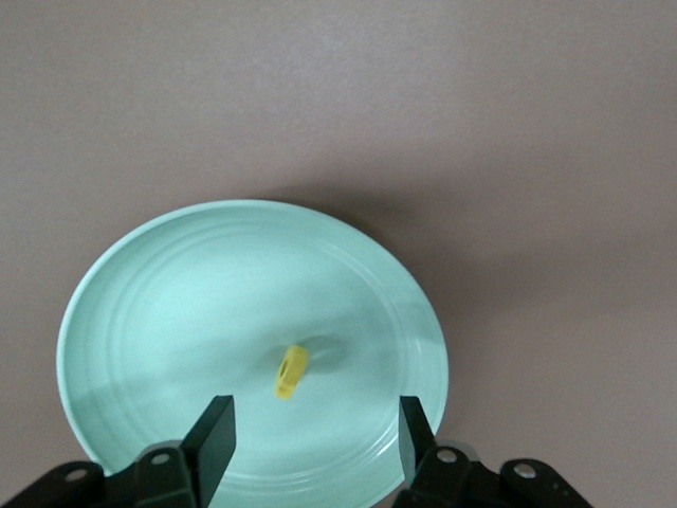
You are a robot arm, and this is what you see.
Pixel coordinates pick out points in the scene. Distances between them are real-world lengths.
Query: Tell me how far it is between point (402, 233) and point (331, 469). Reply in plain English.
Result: Approximately 14.7 cm.
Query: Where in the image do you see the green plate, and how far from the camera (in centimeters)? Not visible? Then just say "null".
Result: (191, 297), 21.6 cm
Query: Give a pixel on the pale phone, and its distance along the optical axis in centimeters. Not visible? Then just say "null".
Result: null
